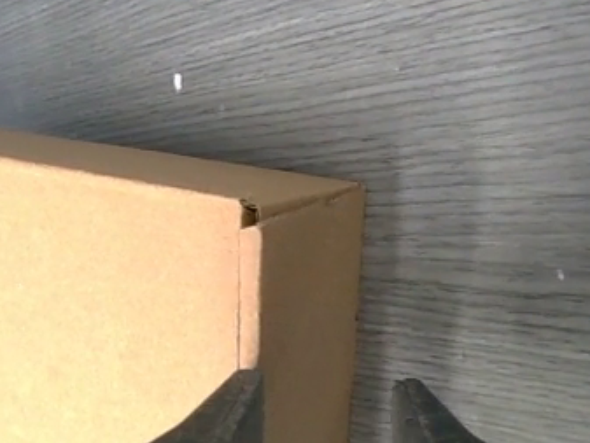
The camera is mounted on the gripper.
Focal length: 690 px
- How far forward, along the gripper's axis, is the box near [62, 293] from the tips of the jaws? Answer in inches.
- about 1.2 in
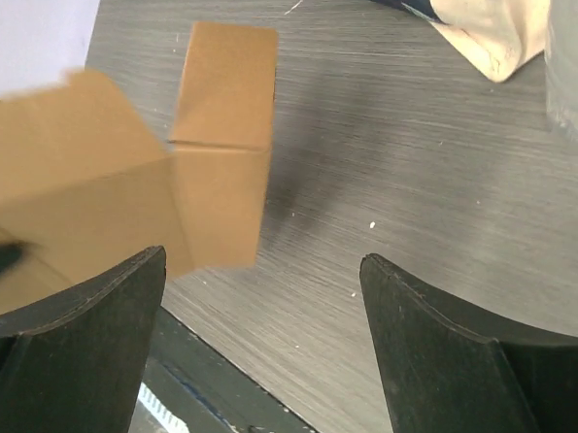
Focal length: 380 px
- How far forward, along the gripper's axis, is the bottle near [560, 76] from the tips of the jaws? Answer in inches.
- about 4.7 in
